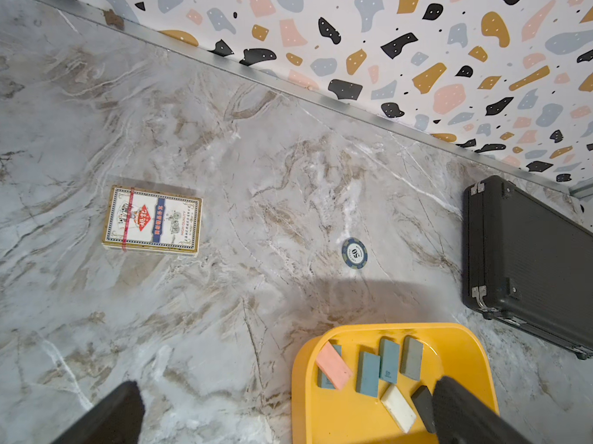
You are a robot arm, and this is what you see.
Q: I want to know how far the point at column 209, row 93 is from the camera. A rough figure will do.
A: roughly 15 inches
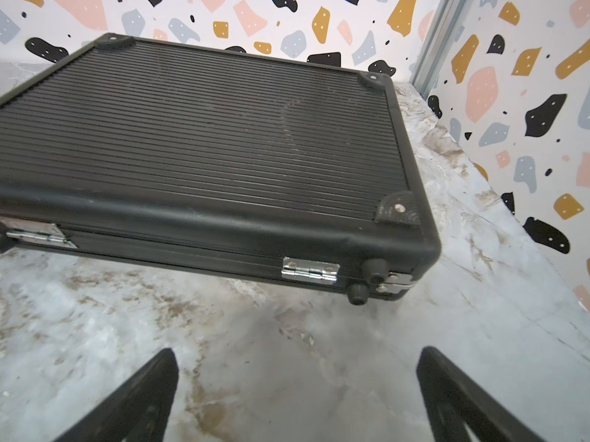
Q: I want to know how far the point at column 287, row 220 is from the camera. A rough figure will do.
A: roughly 5 inches
